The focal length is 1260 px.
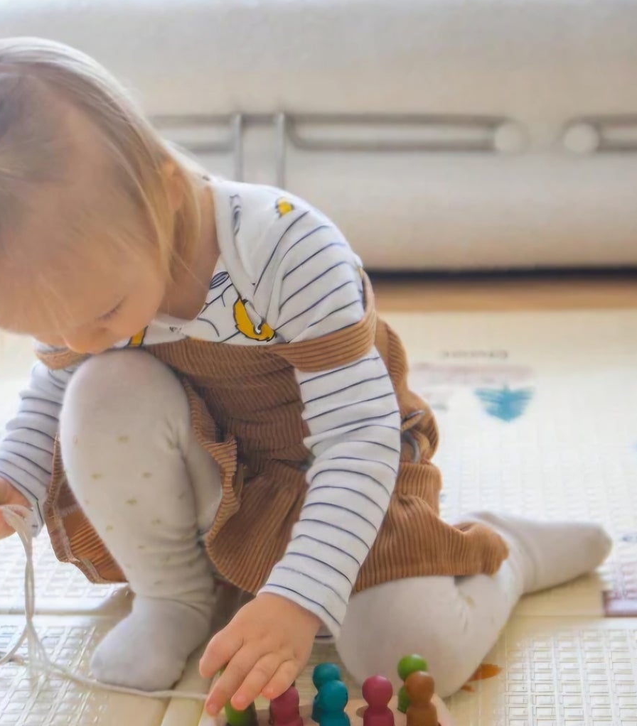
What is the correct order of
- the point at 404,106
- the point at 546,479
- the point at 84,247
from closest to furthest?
the point at 84,247
the point at 546,479
the point at 404,106

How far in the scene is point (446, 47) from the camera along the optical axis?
4.99ft

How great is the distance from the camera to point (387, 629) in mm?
777

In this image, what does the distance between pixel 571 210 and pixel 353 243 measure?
269 mm

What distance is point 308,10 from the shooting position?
1.55 metres

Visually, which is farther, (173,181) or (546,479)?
(546,479)

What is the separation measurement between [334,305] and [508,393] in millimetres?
542

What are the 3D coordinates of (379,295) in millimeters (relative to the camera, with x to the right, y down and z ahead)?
(78, -85, 1603)

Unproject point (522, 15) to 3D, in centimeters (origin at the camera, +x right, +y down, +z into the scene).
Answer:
(24, -41, 152)

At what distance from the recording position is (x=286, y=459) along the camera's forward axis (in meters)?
0.86

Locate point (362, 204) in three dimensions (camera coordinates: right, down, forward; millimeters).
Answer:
(53, -193, 1550)

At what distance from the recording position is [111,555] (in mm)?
874

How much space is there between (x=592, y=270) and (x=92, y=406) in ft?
3.39

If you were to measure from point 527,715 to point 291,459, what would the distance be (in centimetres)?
23

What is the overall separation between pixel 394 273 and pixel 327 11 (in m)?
0.35

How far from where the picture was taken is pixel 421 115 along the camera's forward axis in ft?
5.12

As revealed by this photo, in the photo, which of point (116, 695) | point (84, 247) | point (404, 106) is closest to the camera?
point (84, 247)

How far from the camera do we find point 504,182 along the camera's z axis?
1.55 meters

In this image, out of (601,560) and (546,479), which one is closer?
(601,560)

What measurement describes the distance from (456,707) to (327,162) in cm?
92

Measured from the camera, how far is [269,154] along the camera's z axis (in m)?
1.58

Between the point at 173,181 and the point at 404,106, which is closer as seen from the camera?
the point at 173,181

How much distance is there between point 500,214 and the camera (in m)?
1.56
